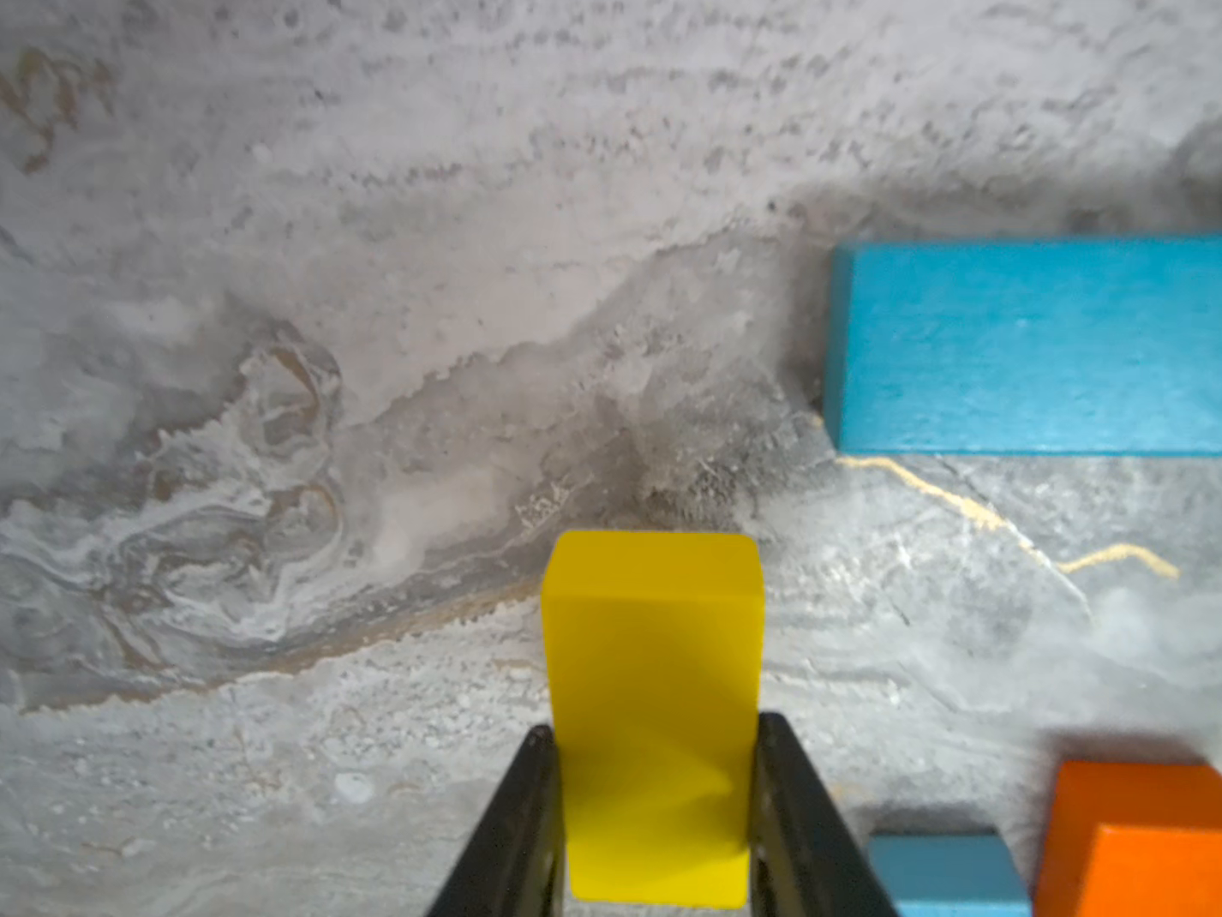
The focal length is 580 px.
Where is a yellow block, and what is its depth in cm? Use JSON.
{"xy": [649, 601], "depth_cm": 7.5}
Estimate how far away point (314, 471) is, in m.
0.116
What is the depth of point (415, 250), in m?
0.099
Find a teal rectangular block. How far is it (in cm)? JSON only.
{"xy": [1215, 344], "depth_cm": 7.6}
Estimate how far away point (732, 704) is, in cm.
8.0
